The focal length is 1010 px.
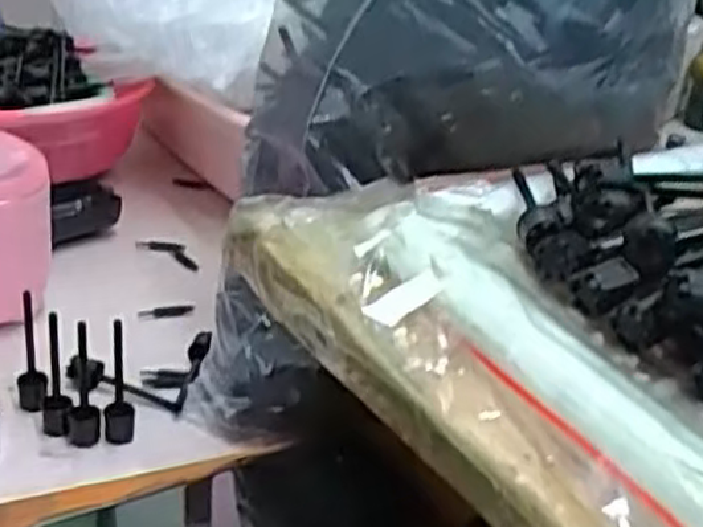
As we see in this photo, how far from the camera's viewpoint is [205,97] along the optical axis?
66.5cm

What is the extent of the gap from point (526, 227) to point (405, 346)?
0.061 m

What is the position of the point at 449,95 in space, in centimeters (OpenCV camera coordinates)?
(4.1, -7.1, 42.5)

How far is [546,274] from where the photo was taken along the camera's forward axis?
1.008ft

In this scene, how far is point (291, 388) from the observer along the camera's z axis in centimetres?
47.5

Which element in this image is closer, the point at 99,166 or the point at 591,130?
the point at 591,130

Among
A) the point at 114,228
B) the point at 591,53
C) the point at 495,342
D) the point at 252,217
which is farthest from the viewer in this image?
the point at 114,228

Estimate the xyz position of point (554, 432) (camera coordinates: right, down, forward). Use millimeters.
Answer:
(50, 41, 252)

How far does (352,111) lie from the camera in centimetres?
42.7

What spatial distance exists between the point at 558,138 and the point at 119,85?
0.378 m

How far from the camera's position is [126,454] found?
481 mm

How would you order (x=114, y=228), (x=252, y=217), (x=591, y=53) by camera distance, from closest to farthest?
(x=252, y=217), (x=591, y=53), (x=114, y=228)

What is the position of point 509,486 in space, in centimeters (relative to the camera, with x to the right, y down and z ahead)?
(3.8, 5.4, 24.9)

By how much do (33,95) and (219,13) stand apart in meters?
0.164

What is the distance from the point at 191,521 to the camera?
57.1 centimetres

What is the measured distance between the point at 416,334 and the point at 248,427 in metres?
0.205

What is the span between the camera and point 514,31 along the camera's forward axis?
0.407 m

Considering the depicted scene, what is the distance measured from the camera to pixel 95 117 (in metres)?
0.687

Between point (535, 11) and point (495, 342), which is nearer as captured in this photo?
point (495, 342)

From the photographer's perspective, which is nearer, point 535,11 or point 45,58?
point 535,11

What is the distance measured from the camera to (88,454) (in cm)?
47.5

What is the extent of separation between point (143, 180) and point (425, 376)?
0.512 m

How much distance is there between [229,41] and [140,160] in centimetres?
15.5
